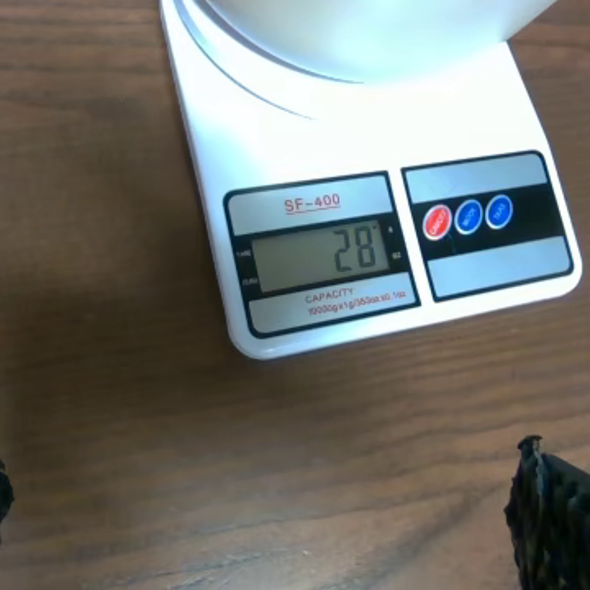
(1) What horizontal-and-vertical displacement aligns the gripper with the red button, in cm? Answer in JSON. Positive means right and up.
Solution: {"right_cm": 7.1, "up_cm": 0.7}
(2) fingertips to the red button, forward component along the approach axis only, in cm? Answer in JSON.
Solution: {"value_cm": 13.5}
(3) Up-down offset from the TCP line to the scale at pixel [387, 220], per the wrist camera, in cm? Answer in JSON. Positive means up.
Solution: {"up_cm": 0.7}
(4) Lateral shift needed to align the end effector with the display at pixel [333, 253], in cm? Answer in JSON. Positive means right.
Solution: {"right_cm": 2.7}
